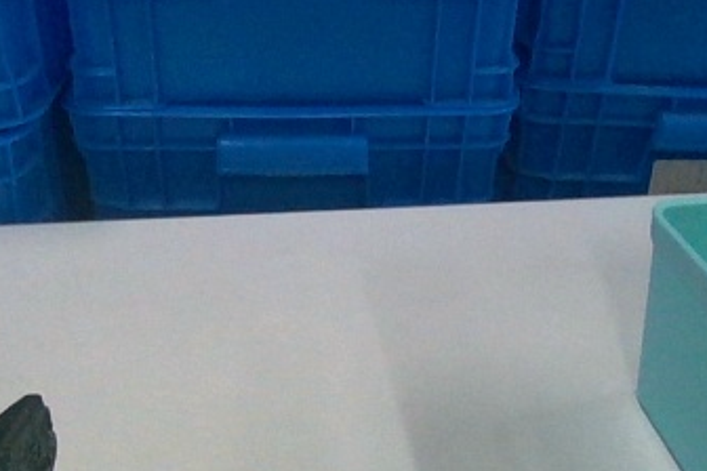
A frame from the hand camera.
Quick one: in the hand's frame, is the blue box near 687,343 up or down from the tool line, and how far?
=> Go 150 mm down.
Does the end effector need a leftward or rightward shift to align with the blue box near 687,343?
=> Right!
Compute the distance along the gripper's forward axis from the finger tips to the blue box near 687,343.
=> About 195 mm, forward only.
